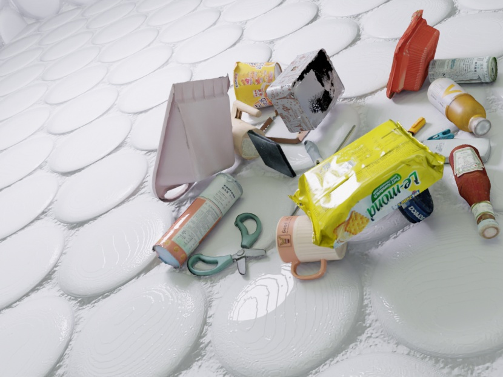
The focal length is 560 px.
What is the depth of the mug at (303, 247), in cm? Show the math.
Edge pixels: (276, 245), (347, 245)
Real size ≈ 12.4 cm
Size in the image = 347 - 276 = 71 px
Distance = focal length · real size / size in the image = 560 · 12.4 / 71 = 97.8 cm
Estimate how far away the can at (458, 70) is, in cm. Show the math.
Edge pixels: (427, 71), (497, 69)
Real size ≈ 15.8 cm
Size in the image = √((497 - 427)² + (71 - 69)²) = 70 px
Distance = focal length · real size / size in the image = 560 · 15.8 / 70 = 126.4 cm
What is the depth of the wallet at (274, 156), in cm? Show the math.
Edge pixels: (247, 131), (295, 176)
Real size ≈ 14.4 cm
Size in the image = √((295 - 247)² + (176 - 131)²) = 66 px
Distance = focal length · real size / size in the image = 560 · 14.4 / 66 = 122.2 cm
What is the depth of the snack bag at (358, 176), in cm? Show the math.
Edge pixels: (312, 242), (444, 157)
Real size ≈ 26.2 cm
Size in the image = √((444 - 312)² + (242 - 157)²) = 157 px
Distance = focal length · real size / size in the image = 560 · 26.2 / 157 = 93.5 cm
